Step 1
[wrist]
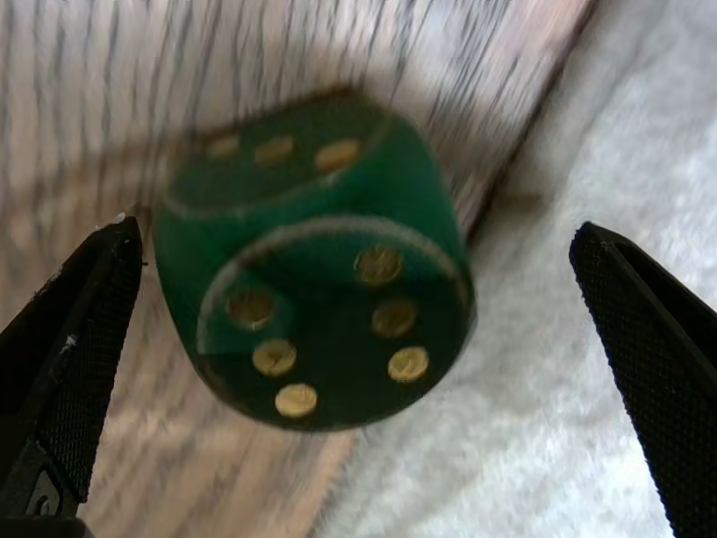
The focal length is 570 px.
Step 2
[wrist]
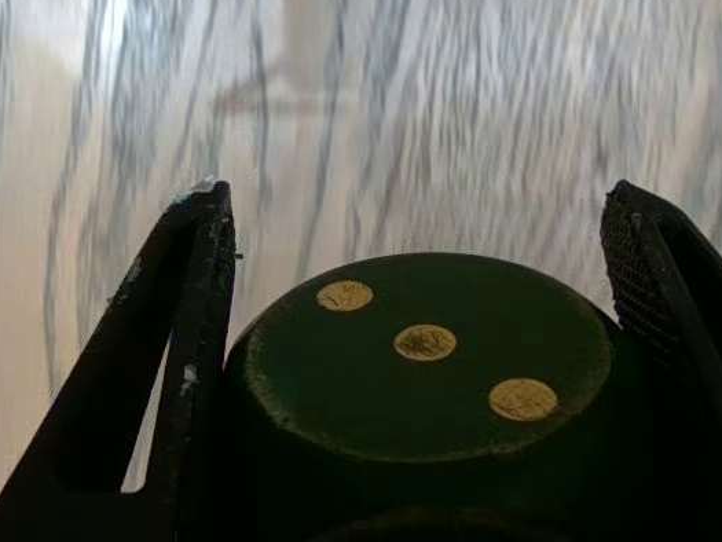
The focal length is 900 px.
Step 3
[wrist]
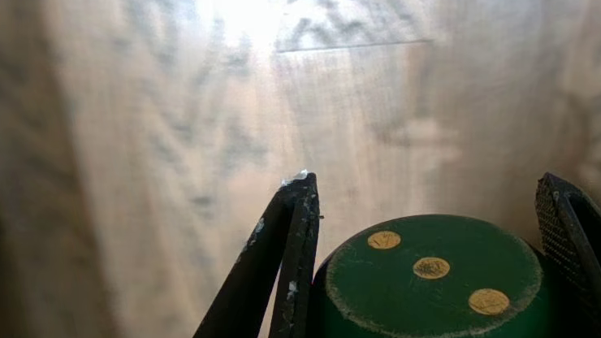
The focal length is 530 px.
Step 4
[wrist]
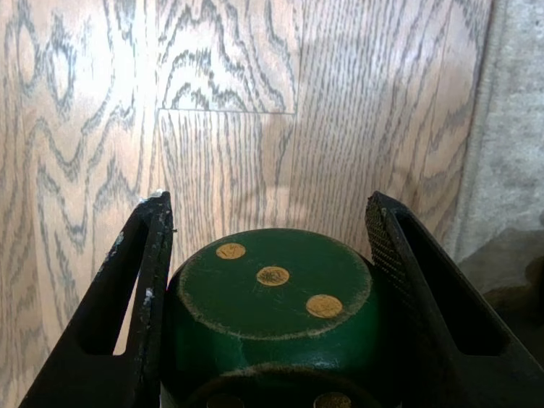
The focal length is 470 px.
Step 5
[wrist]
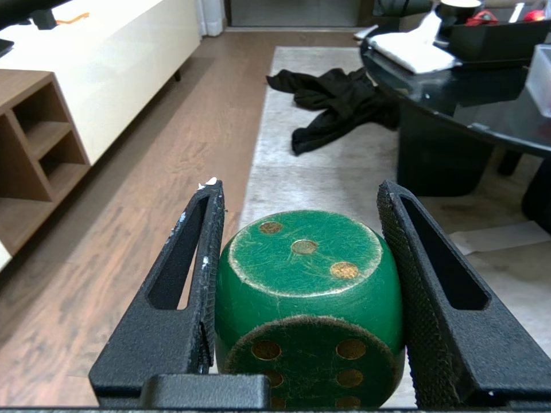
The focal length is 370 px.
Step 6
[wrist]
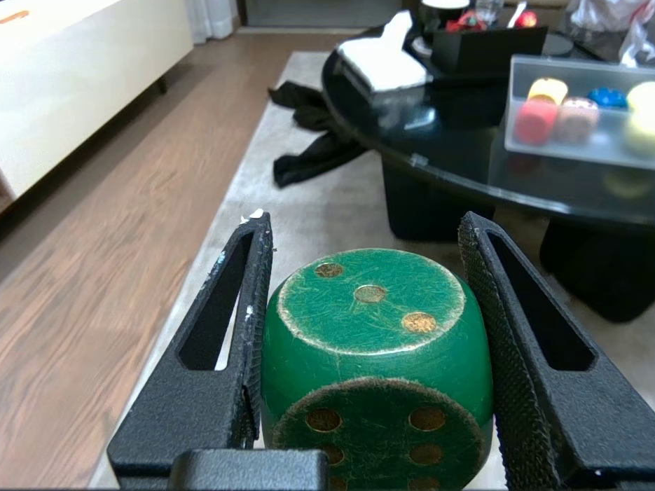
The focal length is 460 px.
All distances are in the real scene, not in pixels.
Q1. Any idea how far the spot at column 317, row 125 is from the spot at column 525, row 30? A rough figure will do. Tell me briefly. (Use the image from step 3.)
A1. Estimated: 189 millimeters.

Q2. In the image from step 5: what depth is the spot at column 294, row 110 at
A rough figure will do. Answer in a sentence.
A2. The camera is 1648 millimeters from the spot at column 294, row 110.

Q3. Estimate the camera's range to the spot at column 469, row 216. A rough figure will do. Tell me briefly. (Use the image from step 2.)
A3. 422 millimeters.

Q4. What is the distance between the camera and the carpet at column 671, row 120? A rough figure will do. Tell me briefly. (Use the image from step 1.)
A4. I'd say 148 millimeters.

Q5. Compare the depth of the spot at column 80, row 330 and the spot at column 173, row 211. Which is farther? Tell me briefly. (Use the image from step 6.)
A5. The spot at column 173, row 211 is farther.

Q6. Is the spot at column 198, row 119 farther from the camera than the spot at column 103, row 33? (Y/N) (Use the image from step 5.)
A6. Y

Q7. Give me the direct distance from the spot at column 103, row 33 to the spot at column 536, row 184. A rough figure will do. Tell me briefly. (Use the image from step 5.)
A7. 1346 millimeters

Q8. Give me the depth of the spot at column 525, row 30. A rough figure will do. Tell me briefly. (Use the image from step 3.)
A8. About 418 millimeters from the camera.

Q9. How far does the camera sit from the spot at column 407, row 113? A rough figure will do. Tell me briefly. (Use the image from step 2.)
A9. 400 millimeters or so.

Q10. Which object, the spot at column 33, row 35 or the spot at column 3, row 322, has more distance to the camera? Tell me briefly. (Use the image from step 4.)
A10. Probably the spot at column 3, row 322.

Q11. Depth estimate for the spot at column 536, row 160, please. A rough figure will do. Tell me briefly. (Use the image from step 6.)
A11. Close to 642 millimeters.

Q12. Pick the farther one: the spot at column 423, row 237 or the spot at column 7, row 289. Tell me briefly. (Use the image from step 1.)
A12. Looks like the spot at column 7, row 289.

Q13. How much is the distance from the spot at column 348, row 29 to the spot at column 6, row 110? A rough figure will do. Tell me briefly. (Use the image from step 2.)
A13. Close to 149 millimeters.

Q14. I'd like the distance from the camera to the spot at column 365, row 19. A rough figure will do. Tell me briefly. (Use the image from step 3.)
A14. Estimated at 432 millimeters.

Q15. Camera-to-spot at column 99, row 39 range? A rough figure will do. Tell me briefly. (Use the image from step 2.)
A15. It's roughly 369 millimeters from the lens.

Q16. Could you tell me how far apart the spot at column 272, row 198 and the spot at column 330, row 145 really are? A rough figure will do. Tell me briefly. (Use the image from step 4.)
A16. Roughly 76 millimeters in a straight line.

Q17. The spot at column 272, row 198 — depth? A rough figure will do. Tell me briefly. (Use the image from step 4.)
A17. It's roughly 477 millimeters from the lens.

